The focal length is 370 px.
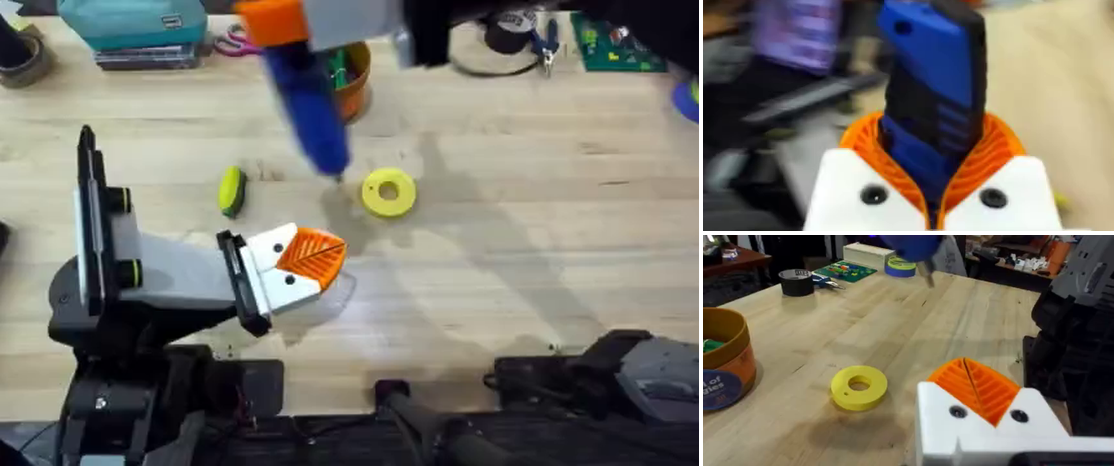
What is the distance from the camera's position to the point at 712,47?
2768mm

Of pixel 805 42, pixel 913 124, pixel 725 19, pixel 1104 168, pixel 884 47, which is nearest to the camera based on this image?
pixel 913 124

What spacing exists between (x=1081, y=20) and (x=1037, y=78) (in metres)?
0.196

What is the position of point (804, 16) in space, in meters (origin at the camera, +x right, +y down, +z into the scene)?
(-0.242, -0.232, 0.860)

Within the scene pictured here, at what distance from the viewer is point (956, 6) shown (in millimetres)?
151

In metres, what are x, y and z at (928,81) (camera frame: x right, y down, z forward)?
(0.009, -0.015, 0.158)

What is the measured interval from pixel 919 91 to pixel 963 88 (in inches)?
0.79

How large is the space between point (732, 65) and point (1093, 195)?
261.1cm

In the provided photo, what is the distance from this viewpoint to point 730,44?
287.3 cm

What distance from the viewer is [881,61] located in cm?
77.5

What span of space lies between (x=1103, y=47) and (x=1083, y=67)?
66 mm

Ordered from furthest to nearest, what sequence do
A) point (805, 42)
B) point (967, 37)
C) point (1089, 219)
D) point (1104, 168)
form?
point (805, 42)
point (1104, 168)
point (1089, 219)
point (967, 37)

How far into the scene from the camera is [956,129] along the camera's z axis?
0.533 feet

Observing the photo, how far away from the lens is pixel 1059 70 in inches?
26.87

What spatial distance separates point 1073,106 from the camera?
2.029 feet

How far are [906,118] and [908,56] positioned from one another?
1.12 inches

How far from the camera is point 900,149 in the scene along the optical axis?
172 mm

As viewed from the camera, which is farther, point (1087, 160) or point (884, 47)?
point (884, 47)

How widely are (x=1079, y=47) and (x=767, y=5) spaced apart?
75.3 centimetres

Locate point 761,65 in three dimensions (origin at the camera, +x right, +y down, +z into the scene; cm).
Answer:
(-38.5, -13.2, 97.5)

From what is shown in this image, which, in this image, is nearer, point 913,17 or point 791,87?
point 913,17

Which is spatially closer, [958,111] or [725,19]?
[958,111]

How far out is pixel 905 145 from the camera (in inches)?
6.74
